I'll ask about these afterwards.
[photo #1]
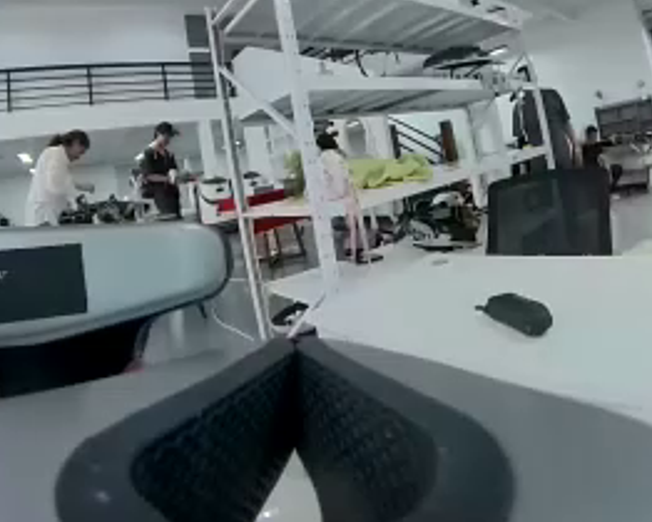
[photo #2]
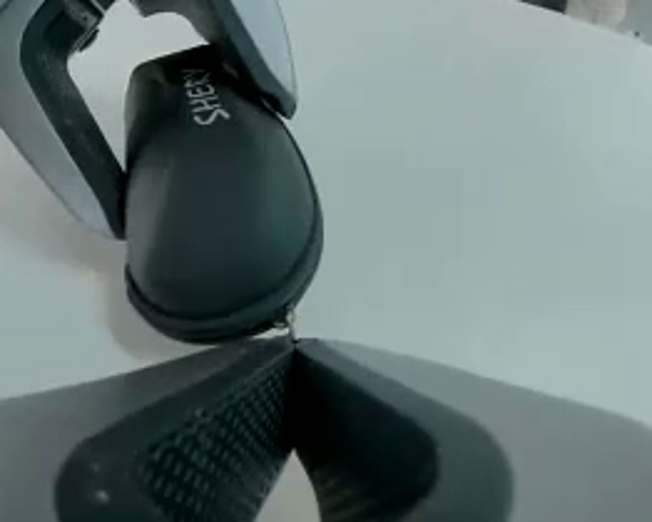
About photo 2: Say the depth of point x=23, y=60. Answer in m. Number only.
0.09
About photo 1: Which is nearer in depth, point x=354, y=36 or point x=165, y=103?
point x=354, y=36
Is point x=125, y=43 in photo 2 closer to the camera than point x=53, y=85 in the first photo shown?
yes
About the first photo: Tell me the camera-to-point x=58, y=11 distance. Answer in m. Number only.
5.11
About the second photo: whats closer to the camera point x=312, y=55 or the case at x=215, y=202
case at x=215, y=202
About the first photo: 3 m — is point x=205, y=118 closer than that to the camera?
no
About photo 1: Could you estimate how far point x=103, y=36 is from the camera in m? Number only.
5.71
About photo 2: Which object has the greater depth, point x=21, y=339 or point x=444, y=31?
point x=444, y=31
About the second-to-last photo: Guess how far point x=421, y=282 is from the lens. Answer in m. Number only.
1.17
